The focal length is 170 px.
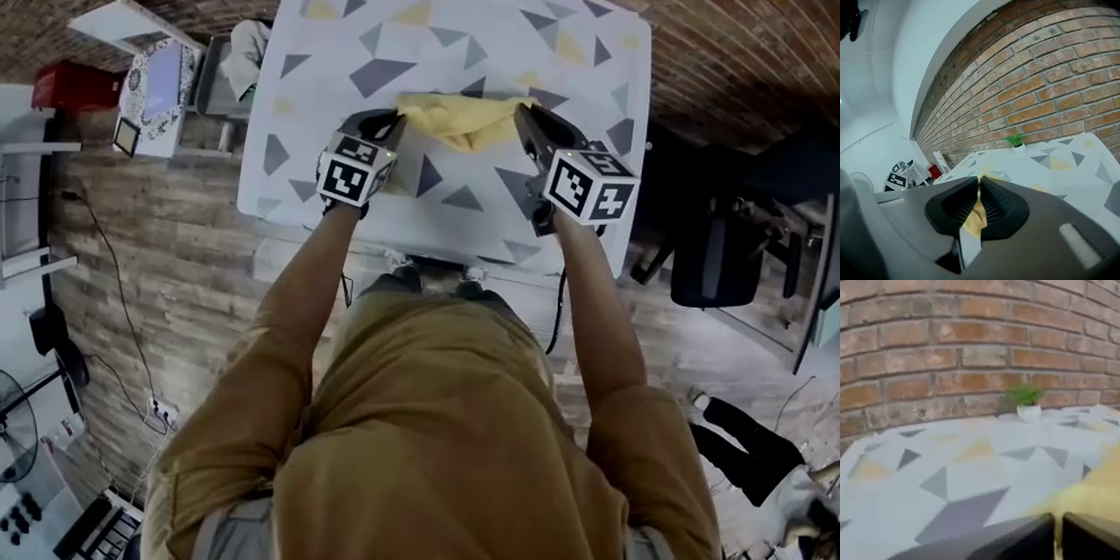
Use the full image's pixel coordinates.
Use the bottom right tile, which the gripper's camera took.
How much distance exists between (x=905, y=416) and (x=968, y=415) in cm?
15.8

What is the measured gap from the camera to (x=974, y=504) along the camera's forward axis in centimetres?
19.6

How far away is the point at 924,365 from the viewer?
40.9 centimetres

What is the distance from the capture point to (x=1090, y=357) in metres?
0.454

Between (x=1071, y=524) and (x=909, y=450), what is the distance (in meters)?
0.326

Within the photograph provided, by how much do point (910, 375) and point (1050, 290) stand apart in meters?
0.417

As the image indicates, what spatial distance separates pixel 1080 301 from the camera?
39.0cm

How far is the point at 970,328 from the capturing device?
0.395 m

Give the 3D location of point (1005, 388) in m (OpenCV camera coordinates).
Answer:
(0.066, -0.085, 0.454)

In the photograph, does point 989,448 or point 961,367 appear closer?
point 989,448

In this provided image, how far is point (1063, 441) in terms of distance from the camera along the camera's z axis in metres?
0.306

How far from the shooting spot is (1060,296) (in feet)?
1.252

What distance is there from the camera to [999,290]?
36.9 cm

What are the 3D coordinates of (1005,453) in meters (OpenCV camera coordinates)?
(0.043, 0.059, 0.295)

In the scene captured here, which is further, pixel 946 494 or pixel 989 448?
pixel 989 448

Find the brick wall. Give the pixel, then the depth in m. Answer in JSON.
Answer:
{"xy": [914, 318], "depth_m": 0.372}

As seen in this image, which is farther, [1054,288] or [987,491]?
[1054,288]

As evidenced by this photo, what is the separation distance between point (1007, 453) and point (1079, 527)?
0.725 ft
